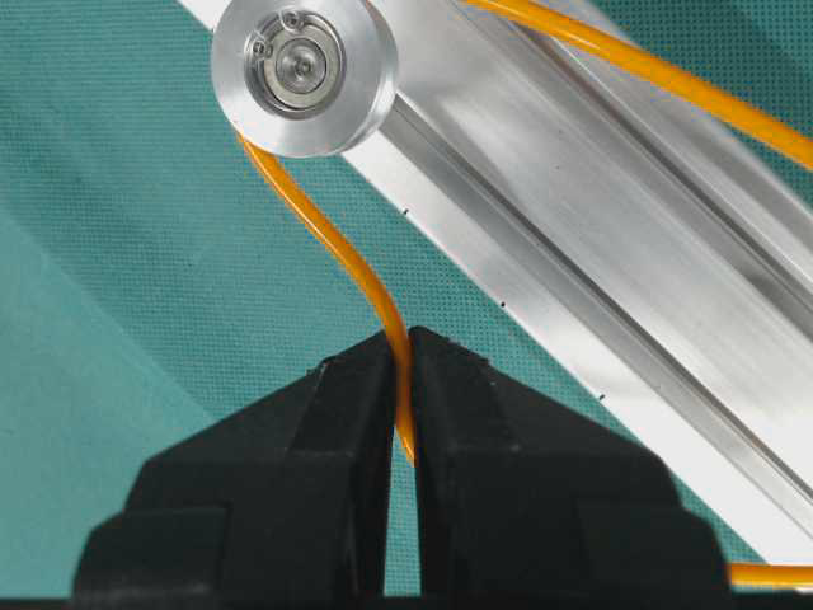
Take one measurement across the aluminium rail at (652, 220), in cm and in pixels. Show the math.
True span ≈ 6.0 cm
Edges: (537, 341), (733, 136)
Span in pixels = √((733 − 537)² + (341 − 136)²) = 284 px
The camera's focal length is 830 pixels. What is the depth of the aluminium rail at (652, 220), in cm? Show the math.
Distance from the camera = focal length × true span ÷ span in pixels = 830 × 6.0 ÷ 284 = 17.5 cm
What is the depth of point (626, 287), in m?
0.18
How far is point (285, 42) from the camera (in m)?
0.14
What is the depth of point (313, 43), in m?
0.14
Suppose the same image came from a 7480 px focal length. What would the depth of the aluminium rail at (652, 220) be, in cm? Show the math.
Distance from the camera = focal length × true span ÷ span in pixels = 7480 × 6.0 ÷ 284 = 158.0 cm
